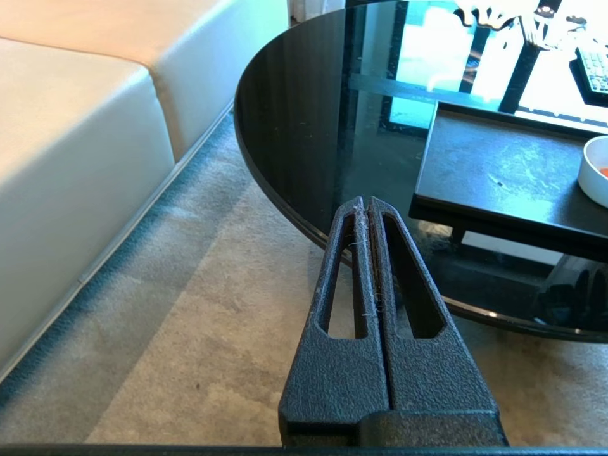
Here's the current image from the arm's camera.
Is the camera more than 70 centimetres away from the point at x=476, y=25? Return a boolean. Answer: true
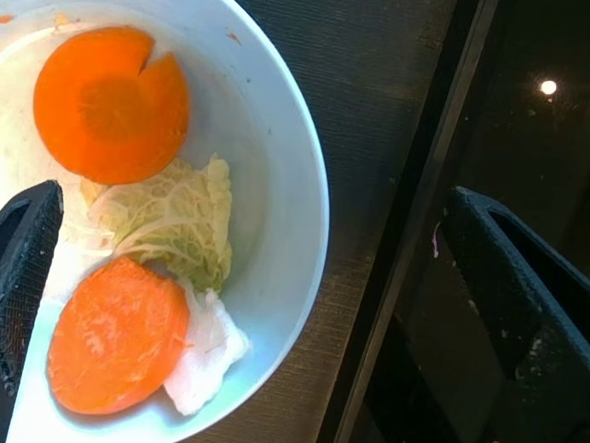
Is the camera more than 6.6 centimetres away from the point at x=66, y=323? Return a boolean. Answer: true
